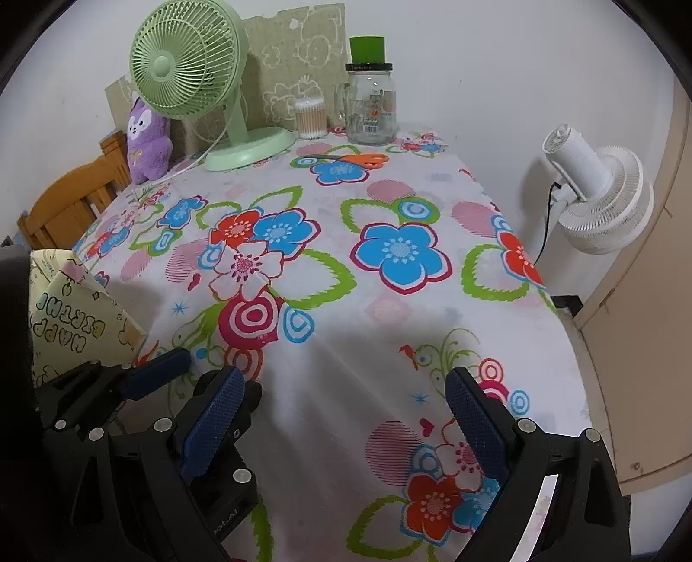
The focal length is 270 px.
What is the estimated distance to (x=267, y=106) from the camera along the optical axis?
0.43m

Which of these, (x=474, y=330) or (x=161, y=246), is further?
(x=161, y=246)

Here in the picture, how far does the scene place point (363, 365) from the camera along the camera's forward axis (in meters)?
0.15

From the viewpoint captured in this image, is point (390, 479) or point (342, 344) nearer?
point (390, 479)

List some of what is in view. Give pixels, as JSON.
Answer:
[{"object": "white floor fan", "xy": [601, 203]}]

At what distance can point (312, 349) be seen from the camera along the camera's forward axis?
162 mm

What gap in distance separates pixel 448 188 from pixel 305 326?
23.4 cm

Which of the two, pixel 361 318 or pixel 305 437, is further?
pixel 361 318

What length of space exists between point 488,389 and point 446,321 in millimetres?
53

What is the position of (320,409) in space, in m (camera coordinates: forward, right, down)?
(0.138, -0.013, 0.062)

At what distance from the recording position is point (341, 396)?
0.14 metres

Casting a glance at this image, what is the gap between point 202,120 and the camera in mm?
436

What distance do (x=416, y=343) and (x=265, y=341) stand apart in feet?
0.32

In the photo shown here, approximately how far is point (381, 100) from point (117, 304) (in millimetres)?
415

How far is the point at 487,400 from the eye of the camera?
8.1 centimetres

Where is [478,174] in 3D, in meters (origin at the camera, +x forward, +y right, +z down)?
(0.535, 0.324, -0.295)

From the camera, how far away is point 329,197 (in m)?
0.27

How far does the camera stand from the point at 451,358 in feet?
0.49
